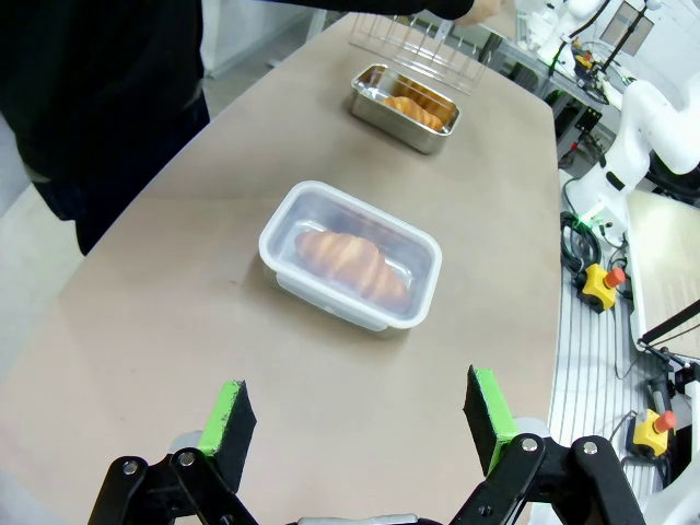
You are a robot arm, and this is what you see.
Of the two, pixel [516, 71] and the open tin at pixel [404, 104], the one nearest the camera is the open tin at pixel [404, 104].
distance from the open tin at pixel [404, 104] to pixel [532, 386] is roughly 49.2 centimetres
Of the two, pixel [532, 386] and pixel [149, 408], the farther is pixel [532, 386].
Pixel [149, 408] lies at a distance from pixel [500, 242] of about 53.4 centimetres.
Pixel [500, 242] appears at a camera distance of 59.4 centimetres.
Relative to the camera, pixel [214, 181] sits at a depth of 49.8 centimetres.
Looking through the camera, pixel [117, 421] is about 31.8 centimetres away.
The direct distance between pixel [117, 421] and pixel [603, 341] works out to 89.7 centimetres.
